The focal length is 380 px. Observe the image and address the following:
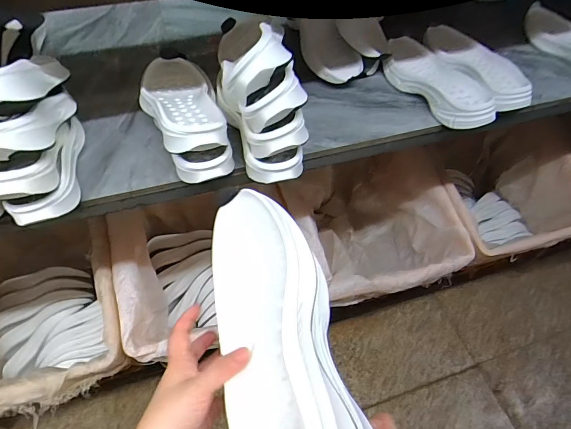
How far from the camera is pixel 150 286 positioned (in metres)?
1.05

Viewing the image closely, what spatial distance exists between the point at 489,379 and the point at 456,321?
218mm

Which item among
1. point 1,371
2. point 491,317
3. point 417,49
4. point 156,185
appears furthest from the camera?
point 491,317

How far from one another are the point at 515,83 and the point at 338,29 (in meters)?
0.35

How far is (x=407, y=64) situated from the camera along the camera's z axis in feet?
2.54

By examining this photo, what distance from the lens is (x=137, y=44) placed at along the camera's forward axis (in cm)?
84.4

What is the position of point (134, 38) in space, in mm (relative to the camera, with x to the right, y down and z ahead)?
(-338, -394, 856)

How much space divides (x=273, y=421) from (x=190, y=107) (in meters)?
0.47

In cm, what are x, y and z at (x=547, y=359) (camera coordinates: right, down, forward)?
(92.3, 51.0, 134.2)

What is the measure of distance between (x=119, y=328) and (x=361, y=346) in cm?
88.3

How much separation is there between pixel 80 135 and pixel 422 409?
1.30 metres

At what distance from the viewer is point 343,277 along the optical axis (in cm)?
98.3

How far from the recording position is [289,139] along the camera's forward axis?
20.91 inches

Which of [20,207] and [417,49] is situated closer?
[20,207]

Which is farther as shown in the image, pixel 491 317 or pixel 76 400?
pixel 491 317

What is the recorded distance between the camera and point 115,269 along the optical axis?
0.97 meters

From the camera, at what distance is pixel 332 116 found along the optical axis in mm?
699

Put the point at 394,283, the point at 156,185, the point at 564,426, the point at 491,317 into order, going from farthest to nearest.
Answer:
the point at 491,317 → the point at 564,426 → the point at 394,283 → the point at 156,185

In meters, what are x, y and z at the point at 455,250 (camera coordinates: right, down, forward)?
(0.484, 0.101, 1.086)

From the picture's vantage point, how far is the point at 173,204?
1290 millimetres

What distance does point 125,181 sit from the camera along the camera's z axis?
605mm

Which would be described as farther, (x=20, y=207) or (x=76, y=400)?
(x=76, y=400)

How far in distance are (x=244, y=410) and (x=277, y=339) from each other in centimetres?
6.1
